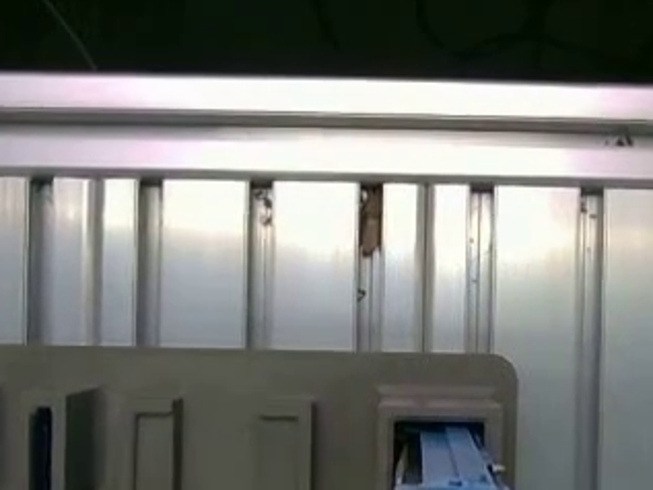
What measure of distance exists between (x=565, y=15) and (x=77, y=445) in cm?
103.0

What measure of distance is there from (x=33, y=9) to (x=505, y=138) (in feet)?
3.571

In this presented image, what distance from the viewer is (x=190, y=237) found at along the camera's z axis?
0.306 metres

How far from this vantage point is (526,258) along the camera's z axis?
292mm

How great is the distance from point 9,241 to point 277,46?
918mm

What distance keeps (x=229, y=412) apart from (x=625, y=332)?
5.69 inches

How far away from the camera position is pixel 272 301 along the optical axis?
301 mm

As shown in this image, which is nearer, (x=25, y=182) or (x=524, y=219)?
(x=524, y=219)

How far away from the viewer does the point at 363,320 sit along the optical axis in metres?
0.298

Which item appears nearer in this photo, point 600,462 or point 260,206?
point 600,462

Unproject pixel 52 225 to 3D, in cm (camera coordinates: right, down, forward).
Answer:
(-9.9, -0.6, 31.4)

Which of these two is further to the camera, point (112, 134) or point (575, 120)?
point (112, 134)

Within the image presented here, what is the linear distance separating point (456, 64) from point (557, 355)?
91.9cm

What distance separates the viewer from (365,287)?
30.0cm

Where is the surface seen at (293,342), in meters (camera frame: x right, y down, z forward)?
(-0.011, 0.036, 0.297)

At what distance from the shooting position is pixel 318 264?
30.0 centimetres

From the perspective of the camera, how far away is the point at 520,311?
290 mm

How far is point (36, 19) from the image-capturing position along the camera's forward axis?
1233 millimetres

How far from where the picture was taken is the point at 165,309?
304mm

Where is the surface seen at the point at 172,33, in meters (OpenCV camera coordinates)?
(-0.212, -0.292, 1.207)
